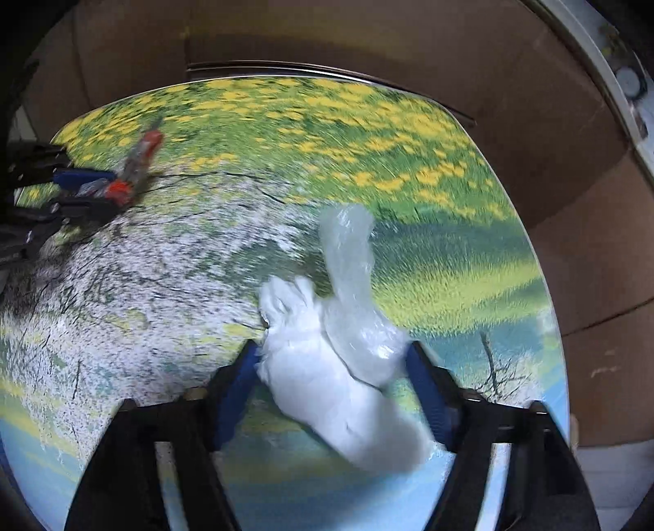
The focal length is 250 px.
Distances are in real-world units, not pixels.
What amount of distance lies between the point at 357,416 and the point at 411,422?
33 millimetres

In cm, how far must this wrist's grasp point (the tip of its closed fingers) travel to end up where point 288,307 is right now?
3.2

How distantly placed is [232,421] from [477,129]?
0.616 meters

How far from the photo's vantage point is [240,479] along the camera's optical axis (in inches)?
3.73

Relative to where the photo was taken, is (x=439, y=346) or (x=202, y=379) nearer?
(x=202, y=379)

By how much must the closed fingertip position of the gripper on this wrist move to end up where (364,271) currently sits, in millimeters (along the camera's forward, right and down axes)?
(15, 17, -41)

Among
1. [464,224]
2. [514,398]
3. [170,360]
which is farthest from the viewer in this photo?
[464,224]

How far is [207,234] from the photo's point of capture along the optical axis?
0.140 m

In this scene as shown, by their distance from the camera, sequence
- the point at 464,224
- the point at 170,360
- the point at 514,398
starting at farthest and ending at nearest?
the point at 464,224 > the point at 514,398 > the point at 170,360

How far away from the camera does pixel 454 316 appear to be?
6.24 inches

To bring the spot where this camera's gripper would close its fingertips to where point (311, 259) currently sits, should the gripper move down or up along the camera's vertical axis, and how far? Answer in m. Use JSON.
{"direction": "up", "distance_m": 0.048}

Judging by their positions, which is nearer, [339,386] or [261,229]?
[339,386]

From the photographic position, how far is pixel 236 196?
154mm

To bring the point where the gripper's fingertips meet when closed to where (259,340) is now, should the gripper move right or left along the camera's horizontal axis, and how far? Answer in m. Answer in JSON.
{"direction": "left", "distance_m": 0.040}

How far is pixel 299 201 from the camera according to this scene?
0.164 metres

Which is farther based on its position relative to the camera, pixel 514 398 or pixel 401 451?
pixel 514 398

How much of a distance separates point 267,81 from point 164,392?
1.034 ft

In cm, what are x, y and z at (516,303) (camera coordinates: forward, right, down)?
(17.9, 16.2, 2.2)

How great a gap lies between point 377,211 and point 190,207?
0.130 metres

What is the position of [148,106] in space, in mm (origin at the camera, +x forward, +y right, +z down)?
(174, -205, -192)

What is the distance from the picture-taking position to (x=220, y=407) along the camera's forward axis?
0.216 ft

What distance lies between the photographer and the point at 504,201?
23.1 centimetres

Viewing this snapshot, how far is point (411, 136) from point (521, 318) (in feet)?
0.692

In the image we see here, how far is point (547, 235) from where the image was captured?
69.6cm

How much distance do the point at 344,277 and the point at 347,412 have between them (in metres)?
0.072

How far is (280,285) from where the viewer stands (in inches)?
5.38

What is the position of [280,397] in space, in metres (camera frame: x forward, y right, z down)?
(0.113, -0.026, 0.059)
